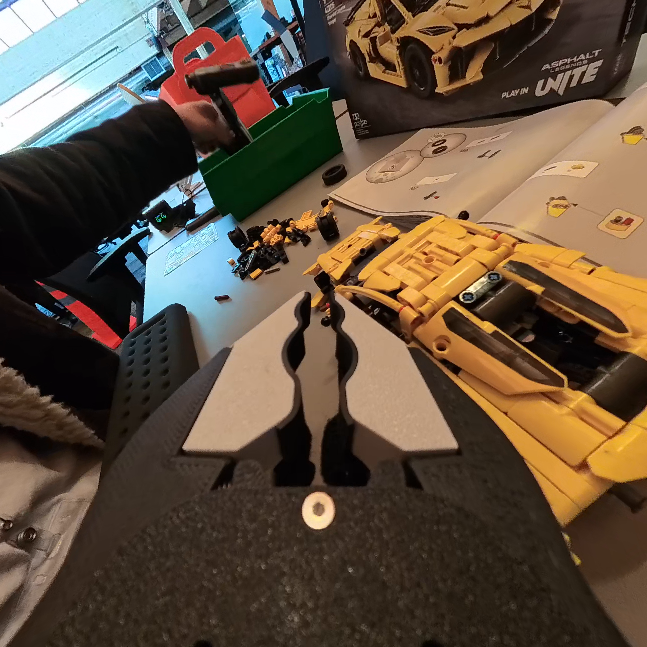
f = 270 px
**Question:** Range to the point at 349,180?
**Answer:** 17.8 in.

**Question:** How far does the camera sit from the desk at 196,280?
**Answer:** 18.3 in.

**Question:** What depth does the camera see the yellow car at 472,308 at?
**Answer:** 5.2 in.

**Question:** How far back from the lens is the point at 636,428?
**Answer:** 3.5 in.

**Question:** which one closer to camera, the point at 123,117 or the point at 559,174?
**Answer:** The point at 559,174.

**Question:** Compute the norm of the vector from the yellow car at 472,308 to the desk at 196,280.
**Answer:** 17.6 in.

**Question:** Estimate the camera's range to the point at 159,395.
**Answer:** 10.3 in.

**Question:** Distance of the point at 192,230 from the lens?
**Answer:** 26.6 in.

